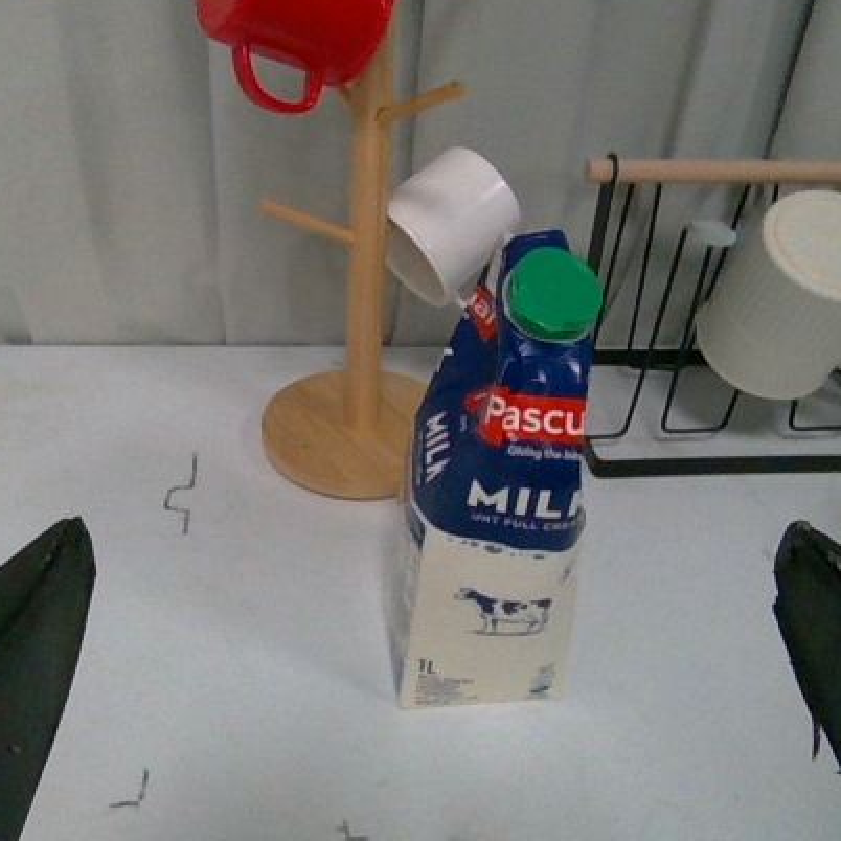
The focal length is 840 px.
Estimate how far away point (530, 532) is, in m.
0.30
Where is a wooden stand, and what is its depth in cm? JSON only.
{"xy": [335, 427], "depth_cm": 52.7}
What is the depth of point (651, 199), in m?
0.54
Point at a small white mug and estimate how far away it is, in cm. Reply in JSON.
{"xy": [810, 277], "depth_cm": 41.7}
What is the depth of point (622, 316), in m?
0.60
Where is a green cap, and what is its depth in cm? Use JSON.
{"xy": [555, 296], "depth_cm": 27.1}
